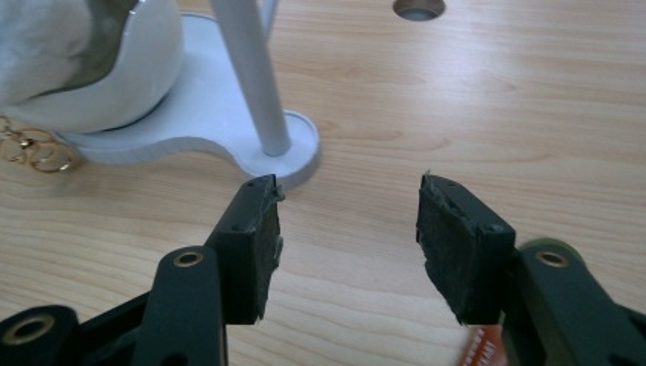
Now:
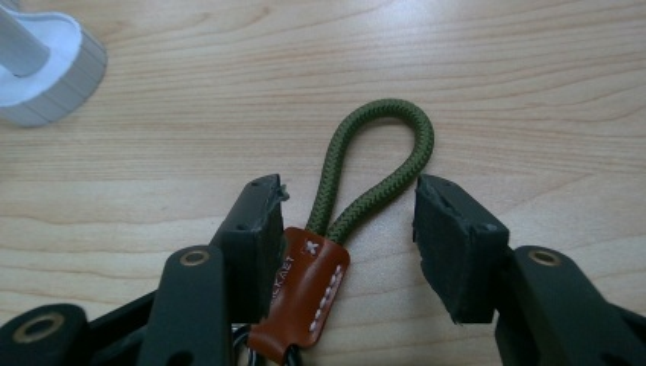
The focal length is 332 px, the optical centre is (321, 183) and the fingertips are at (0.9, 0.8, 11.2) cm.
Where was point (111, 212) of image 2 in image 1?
[335, 274]
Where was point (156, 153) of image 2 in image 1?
[367, 235]
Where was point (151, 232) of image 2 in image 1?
[369, 297]
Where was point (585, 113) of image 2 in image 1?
out of view
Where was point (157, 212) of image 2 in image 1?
[372, 283]
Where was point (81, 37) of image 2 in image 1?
[318, 137]
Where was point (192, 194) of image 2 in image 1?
[398, 274]
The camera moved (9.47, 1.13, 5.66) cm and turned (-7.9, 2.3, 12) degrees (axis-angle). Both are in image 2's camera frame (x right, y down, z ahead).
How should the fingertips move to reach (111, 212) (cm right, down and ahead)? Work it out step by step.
Match in image 1: (335, 274)
Lens distortion: small
Without the rotation = (335, 274) rotated by (7.9, -2.3, -12) degrees = (335, 223)
Parallax in x = 335 - 111 = 224 px
Pixels from centre = 335 - 321 = 14 px
Depth = (focal length * move right - pixels from centre * move ahead) / parallax = (332 * 9.47 - 14 * 5.66) / 224 = (3144.04 - 79.24) / 224 = 3064.8 / 224 = 13.7 cm
Right of the camera = (x - centre x) * depth / focal length = (111 - 321) * 13.7 / 332 = -8.7 cm
Down from the camera = (y - centre y) * depth / focal length = (212 - 183) * 13.7 / 332 = 1.2 cm
Offset = (right, down, depth) - fingertips = (-8.7, 1.2, 13.7) - (0.9, 0.8, 11.2) = (-9.6, 0.4, 2.5) cm
Between the fingers? no
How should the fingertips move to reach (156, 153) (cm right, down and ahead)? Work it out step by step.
Match in image 1: (367, 235)
Lens distortion: small
Without the rotation = (367, 235) rotated by (7.9, -2.3, -12) degrees = (358, 180)
Parallax in x = 358 - 156 = 202 px
Pixels from centre = 358 - 321 = 37 px
Depth = (focal length * move right - pixels from centre * move ahead) / parallax = (332 * 9.47 - 37 * 5.66) / 202 = (3144.04 - 209.42) / 202 = 2934.62 / 202 = 14.5 cm
Right of the camera = (x - centre x) * depth / focal length = (156 - 321) * 14.5 / 332 = -7.2 cm
Down from the camera = (y - centre y) * depth / focal length = (153 - 183) * 14.5 / 332 = -1.3 cm
Offset = (right, down, depth) - fingertips = (-7.2, -1.3, 14.5) - (0.9, 0.8, 11.2) = (-8.1, -2.1, 3.3) cm
Between the fingers? no
